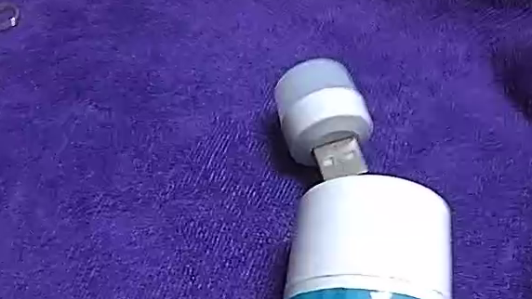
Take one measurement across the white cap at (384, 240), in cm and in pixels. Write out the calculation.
Physical span ≈ 3.3 cm
Opposite edges: (294, 234), (450, 245)
Apparent span = √((450 - 294)² + (245 - 234)²) = 156 px
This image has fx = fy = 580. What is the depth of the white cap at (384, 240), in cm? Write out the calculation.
Depth = focal length × physical span / apparent span = 580 × 3.3 / 156 = 12.3 cm
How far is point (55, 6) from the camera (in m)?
0.198
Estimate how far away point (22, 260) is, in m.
0.146
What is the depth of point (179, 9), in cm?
19.6
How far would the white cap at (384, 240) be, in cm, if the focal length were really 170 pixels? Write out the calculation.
Depth = focal length × physical span / apparent span = 170 × 3.3 / 156 = 3.6 cm
